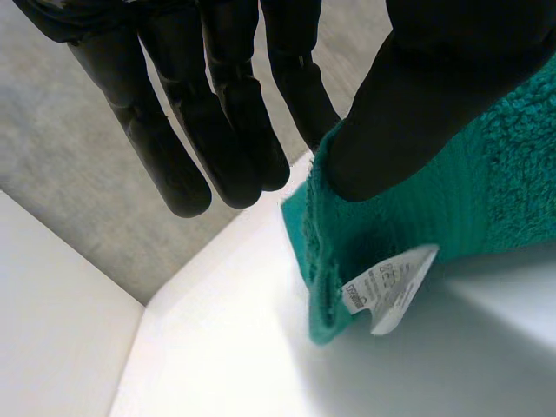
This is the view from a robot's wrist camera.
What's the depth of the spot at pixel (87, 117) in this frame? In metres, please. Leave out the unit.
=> 0.564
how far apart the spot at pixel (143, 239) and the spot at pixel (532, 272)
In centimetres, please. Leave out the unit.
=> 59.8
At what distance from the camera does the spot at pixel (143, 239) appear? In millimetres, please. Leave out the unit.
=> 627
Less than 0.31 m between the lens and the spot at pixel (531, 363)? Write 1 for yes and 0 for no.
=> 1
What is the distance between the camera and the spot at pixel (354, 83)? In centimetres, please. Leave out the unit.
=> 64.3
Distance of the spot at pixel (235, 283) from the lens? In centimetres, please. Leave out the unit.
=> 39.3
